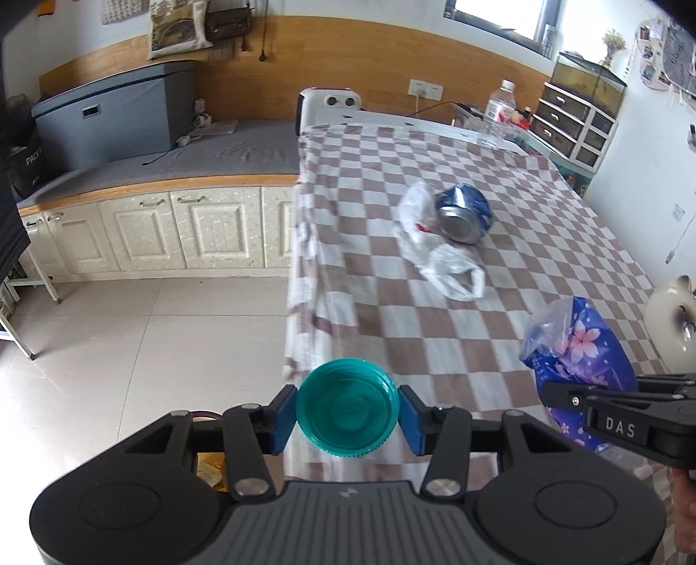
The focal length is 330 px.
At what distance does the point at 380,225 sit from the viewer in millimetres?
406

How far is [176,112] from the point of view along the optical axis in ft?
3.14

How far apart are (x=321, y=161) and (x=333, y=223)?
196 millimetres

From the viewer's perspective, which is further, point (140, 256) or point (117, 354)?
point (140, 256)

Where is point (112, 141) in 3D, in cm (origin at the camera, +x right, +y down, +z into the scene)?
(-93.3, -69.7, 88.8)

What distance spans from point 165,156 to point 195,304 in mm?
603

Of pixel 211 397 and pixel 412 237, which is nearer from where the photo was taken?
pixel 412 237

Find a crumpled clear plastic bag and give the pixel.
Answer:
(440,257)

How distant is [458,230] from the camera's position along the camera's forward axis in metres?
0.39

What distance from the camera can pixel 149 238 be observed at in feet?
3.56

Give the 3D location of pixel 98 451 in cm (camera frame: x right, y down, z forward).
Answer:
(-80.6, 43.6, 75.4)

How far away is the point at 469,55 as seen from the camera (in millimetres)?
1067

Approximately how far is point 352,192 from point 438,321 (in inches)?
9.80

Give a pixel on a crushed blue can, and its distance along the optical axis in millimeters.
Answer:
(463, 213), 366 millimeters

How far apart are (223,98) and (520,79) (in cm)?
144.9

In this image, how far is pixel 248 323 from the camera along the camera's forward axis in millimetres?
1168

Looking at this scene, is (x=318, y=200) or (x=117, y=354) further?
(x=117, y=354)

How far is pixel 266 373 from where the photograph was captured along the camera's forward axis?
41.17 inches

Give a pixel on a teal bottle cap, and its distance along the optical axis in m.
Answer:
[346, 412], 0.147 m

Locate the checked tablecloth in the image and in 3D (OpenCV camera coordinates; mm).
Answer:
(522, 208), at (327, -203, 522)

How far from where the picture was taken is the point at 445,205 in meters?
0.37
